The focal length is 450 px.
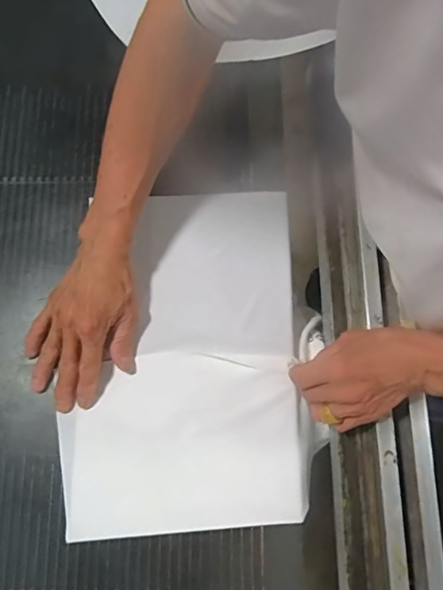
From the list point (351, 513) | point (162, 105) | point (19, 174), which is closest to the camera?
point (162, 105)

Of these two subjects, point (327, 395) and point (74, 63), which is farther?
point (74, 63)

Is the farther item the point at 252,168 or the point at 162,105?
the point at 252,168

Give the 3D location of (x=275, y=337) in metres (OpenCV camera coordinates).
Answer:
(0.057, 0.046, 0.482)

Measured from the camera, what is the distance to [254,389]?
1.537ft

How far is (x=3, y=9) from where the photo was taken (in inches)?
23.24

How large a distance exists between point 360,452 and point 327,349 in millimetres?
111

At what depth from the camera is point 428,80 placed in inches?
9.26

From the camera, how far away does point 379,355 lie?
40.0 centimetres

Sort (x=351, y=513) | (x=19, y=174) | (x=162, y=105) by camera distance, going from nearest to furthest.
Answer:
(x=162, y=105) < (x=351, y=513) < (x=19, y=174)

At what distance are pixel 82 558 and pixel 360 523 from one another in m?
0.27

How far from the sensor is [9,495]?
0.44m

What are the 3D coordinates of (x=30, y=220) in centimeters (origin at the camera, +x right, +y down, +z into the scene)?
(-21.9, -8.6, 51.0)

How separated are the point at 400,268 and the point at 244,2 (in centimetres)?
22.2

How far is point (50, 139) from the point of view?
54.3cm

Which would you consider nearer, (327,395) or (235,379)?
(327,395)

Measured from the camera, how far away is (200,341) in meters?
0.48

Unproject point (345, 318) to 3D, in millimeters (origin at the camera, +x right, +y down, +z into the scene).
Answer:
(135, 26, 492)

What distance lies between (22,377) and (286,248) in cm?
31.8

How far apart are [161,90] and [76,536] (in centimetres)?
42.3

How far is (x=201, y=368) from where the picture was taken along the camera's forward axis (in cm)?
47.3

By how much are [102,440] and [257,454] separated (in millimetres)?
158

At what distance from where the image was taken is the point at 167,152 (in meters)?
0.43
